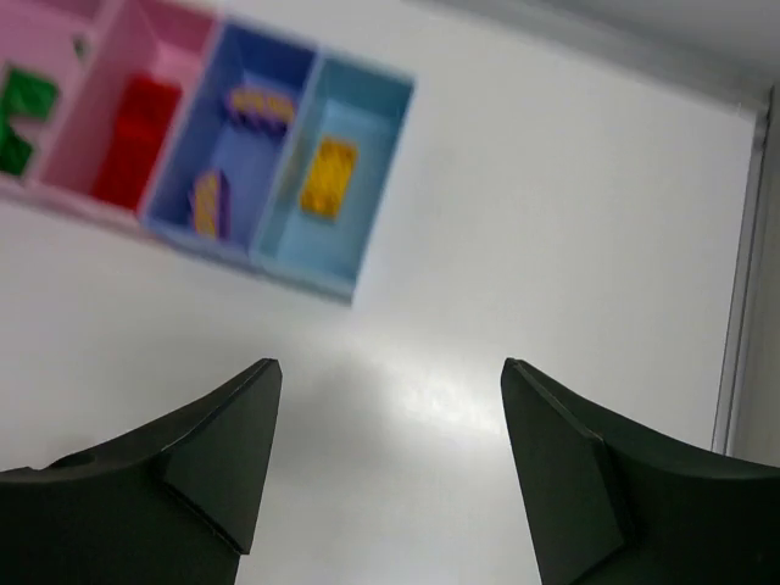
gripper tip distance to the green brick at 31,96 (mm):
394
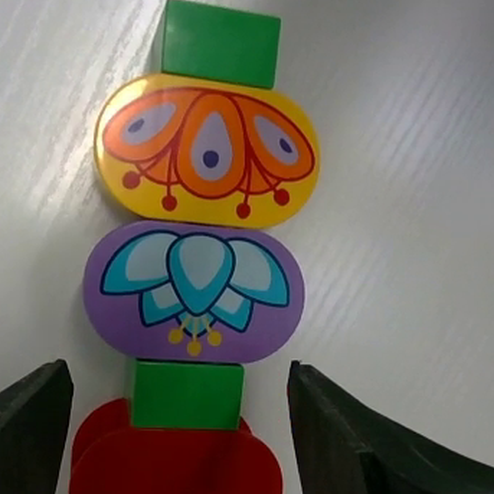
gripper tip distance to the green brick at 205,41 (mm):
90
